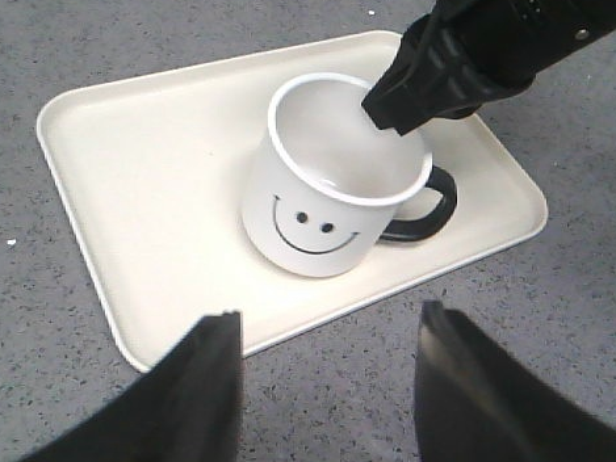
[request] what is distance of the spot at pixel (574, 5) to the camera
[reply] roughly 25.7 cm
[request] In this photo, does the spot at pixel (359, 236) lie less than 70 cm from the point the shot was taken from?
[reply] yes
[request] Give the depth of the spot at pixel (188, 193) relative to the camera.
[reply] roughly 41.7 cm
[request] Which has the lower depth value, the spot at pixel (352, 449) or the spot at pixel (606, 217)?
[reply] the spot at pixel (352, 449)
[request] What's the distance from my viewpoint to the spot at pixel (235, 261)?
[reply] roughly 39.3 cm
